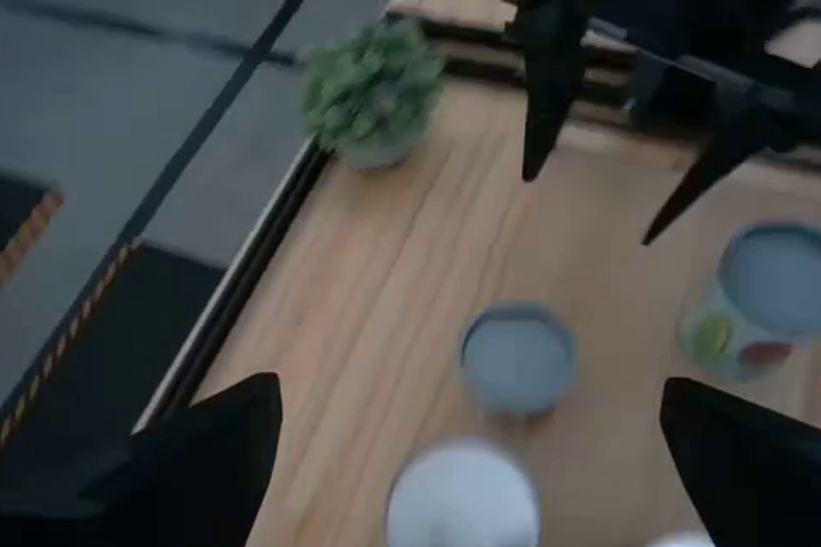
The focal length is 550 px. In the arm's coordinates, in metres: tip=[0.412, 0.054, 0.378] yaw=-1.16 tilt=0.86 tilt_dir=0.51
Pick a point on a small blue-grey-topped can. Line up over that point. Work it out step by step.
Small blue-grey-topped can: at (787, 289)
Going straight down, the gripper lands at: (498, 518)
Offset right in the picture ~ 0.153 m
Offset up in the picture ~ 0.108 m
Picture right, in the arm's axes = (cos(yaw), sin(yaw)) = (cos(-1.16), sin(-1.16)) = (0.399, -0.917)
Picture up, in the arm's axes = (-sin(yaw), cos(yaw)) = (0.917, 0.399)
Move = offset right * picture right + offset up * picture up = 0.153 * (0.399, -0.917) + 0.108 * (0.917, 0.399) = (0.160, -0.097) m
Goal = tip + move = (0.412, 0.054) + (0.160, -0.097) = (0.572, -0.043) m
Distance to move = sqrt(0.160**2 + (-0.097)**2) = 0.187 m
Lined up before moving (within 0.02 m)? 0.187 >= 0.02, so no
